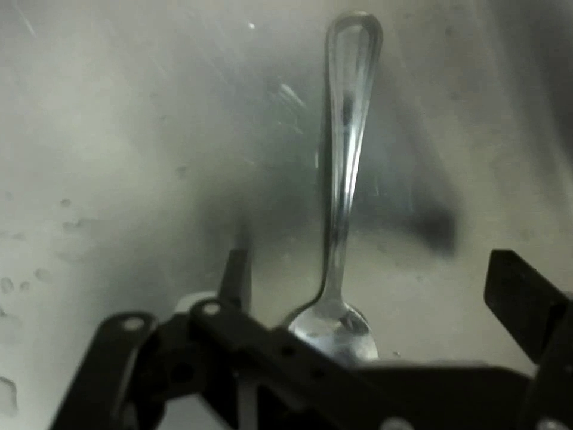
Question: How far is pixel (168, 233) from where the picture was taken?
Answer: approx. 18 cm

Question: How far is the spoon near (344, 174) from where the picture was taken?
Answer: approx. 17 cm

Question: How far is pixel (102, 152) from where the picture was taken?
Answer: approx. 17 cm

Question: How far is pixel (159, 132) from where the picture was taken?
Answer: approx. 17 cm

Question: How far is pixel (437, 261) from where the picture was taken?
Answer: approx. 18 cm

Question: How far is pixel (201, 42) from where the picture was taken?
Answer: approx. 16 cm

